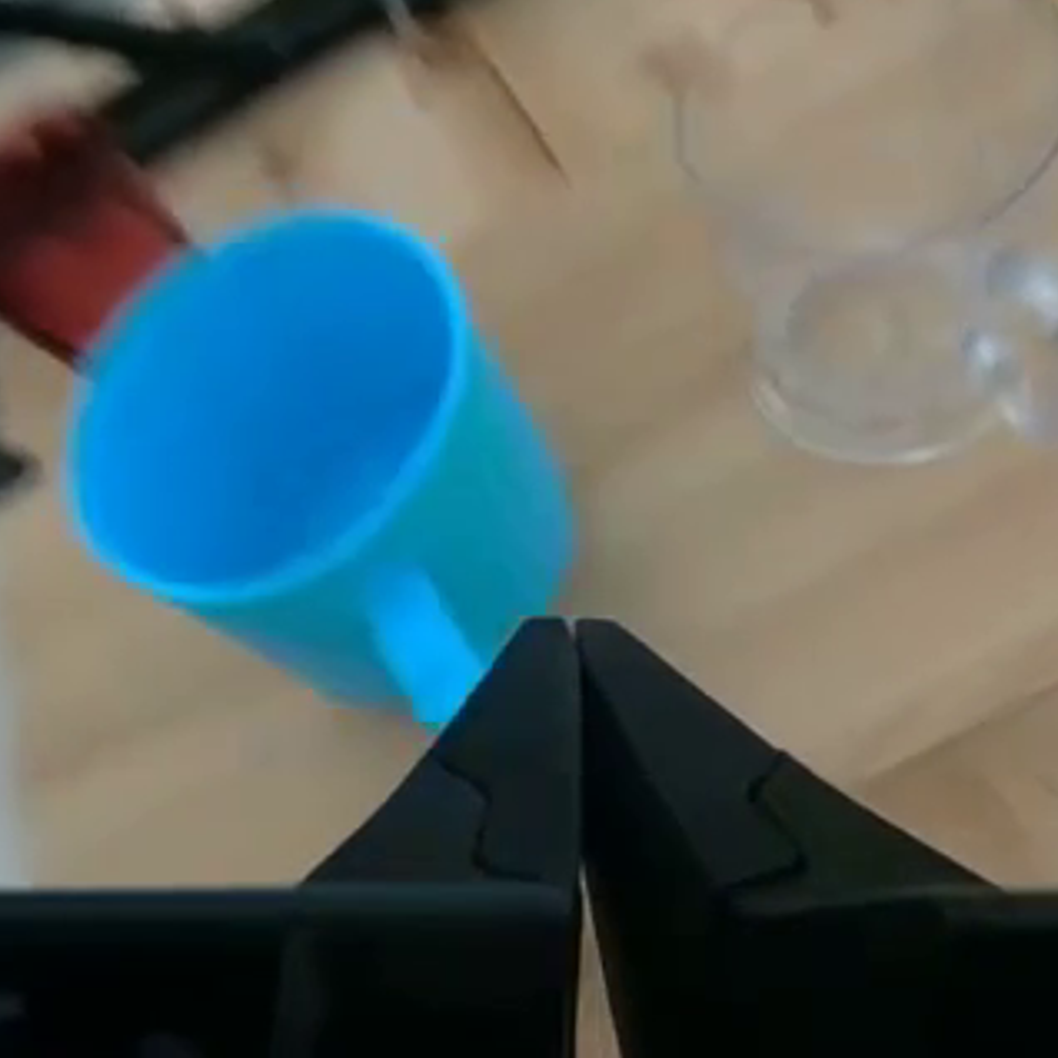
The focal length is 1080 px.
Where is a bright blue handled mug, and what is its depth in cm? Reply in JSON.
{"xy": [317, 490], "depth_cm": 27.4}
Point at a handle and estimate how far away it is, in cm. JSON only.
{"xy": [1029, 341], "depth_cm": 26.4}
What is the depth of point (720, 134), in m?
0.332
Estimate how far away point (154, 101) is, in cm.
65.4
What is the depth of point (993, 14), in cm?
31.8
